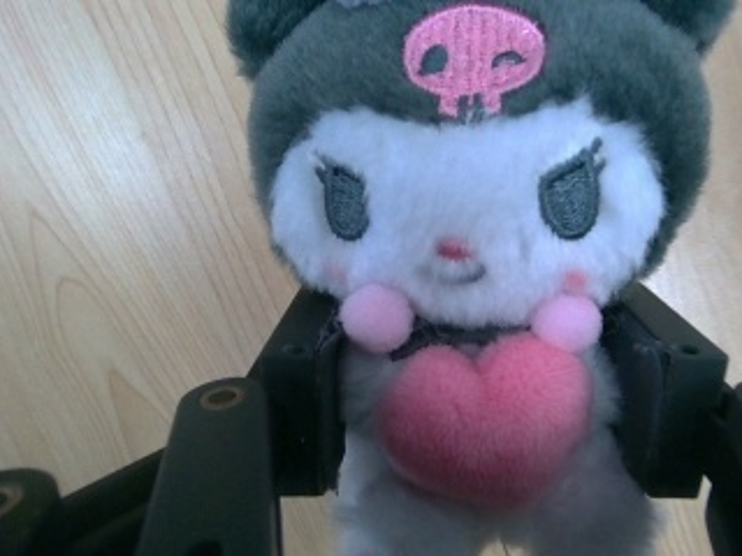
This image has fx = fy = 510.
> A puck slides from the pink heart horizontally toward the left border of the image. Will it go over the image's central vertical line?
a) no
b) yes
b
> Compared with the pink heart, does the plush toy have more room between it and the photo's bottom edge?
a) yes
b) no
a
